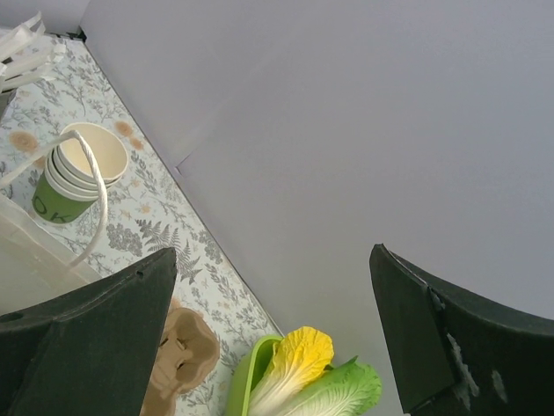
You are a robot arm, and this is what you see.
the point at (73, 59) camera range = 28.5 in.
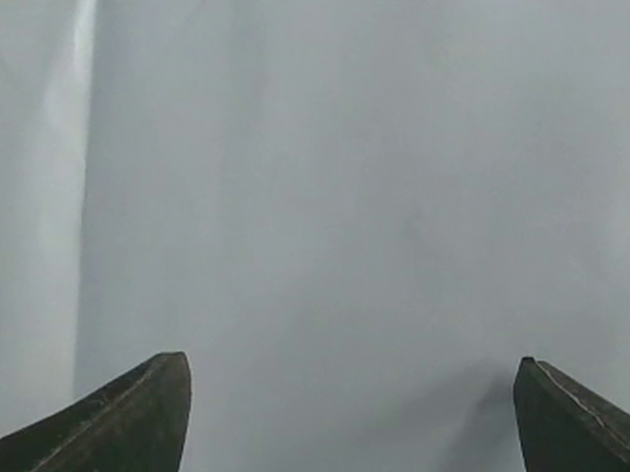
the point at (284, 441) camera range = 6.8 in.
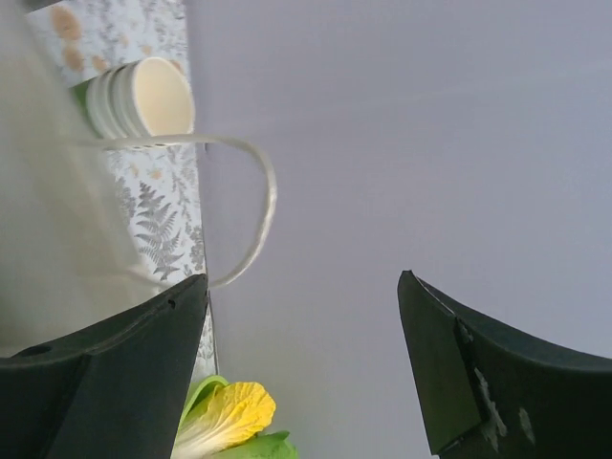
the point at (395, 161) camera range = 23.7 in.
